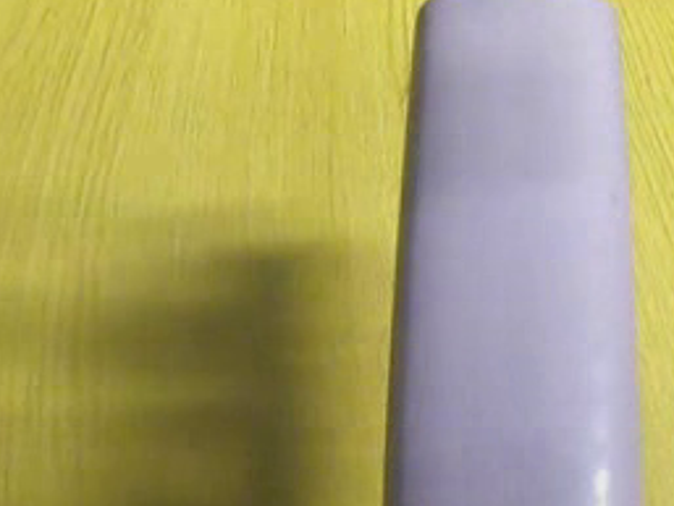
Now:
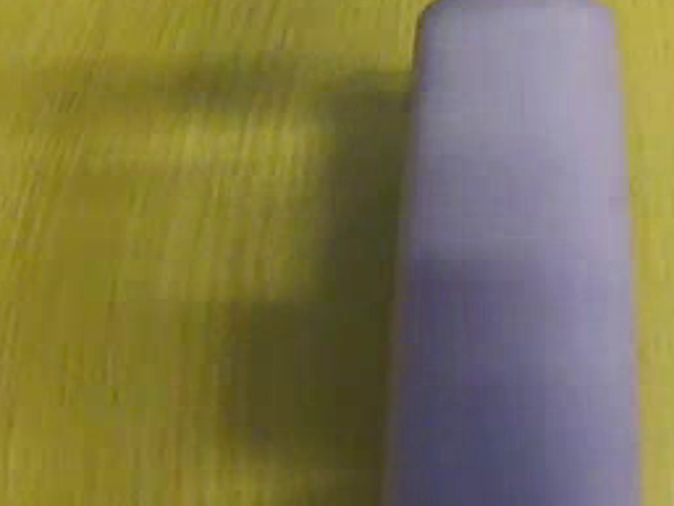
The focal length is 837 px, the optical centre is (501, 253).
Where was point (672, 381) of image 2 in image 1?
[377, 349]
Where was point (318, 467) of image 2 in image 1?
[145, 410]
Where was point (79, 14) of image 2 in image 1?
out of view
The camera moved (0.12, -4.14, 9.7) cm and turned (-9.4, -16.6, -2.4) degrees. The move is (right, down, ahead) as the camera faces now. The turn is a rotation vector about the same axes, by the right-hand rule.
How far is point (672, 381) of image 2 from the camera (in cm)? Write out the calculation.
In image 1: (377, 349)
Lens distortion: too large to triangulate
Estimated depth ≈ 18.0 cm
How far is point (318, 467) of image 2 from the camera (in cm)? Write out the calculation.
In image 1: (145, 410)
Lens distortion: too large to triangulate
Estimated depth ≈ 17.0 cm
